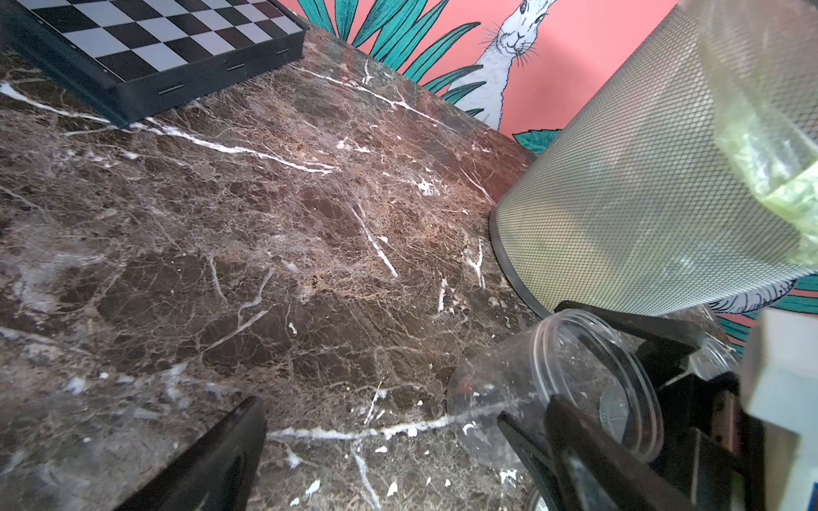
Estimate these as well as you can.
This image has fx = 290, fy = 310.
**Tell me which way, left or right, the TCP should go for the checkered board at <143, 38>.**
Left.

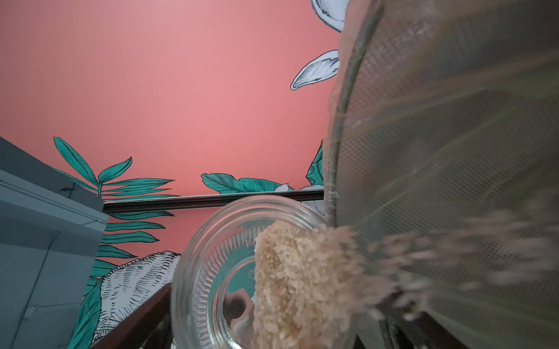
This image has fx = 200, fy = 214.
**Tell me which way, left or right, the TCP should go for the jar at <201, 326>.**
Left.

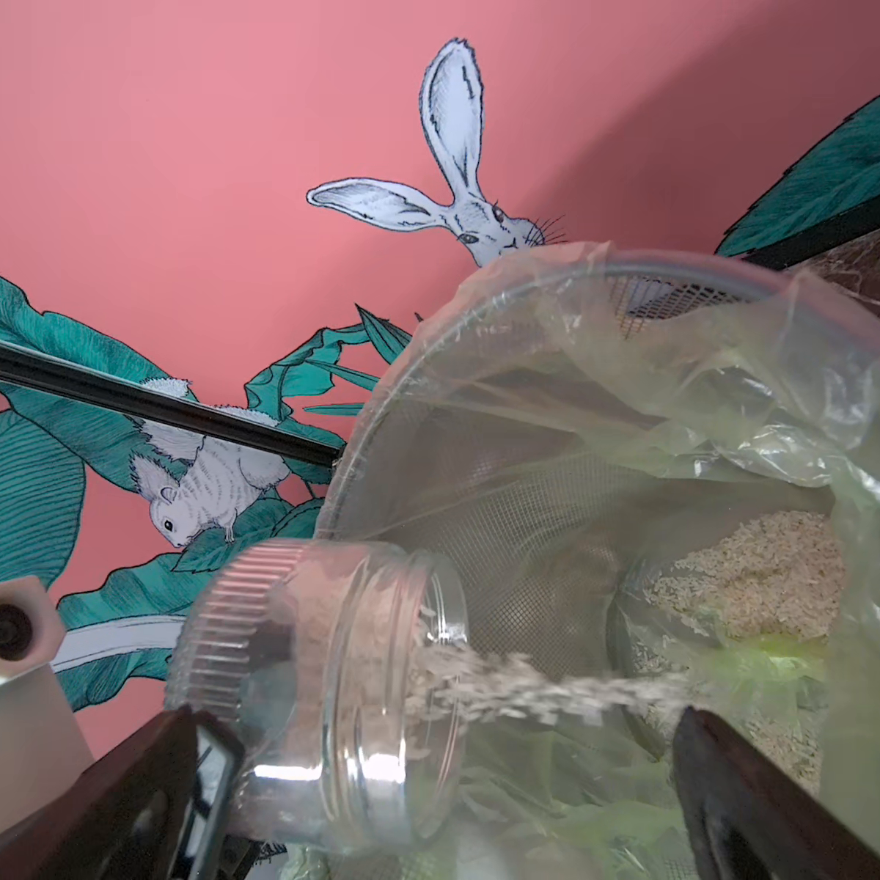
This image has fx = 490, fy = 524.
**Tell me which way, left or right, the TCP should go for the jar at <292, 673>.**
Left.

